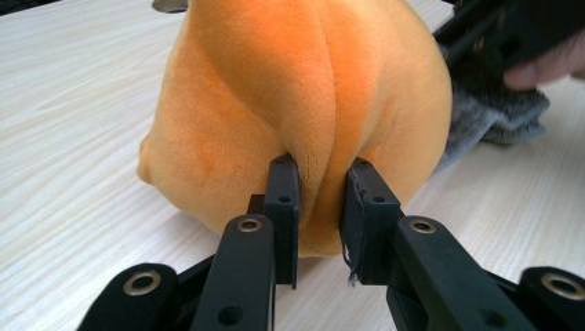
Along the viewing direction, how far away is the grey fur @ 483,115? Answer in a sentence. In camera coordinates, the grey fur @ 483,115 has a depth of 18.0 cm.
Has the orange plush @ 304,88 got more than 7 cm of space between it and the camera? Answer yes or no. Yes
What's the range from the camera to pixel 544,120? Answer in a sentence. From the viewpoint of this photo, pixel 544,120 is 23.7 cm away.
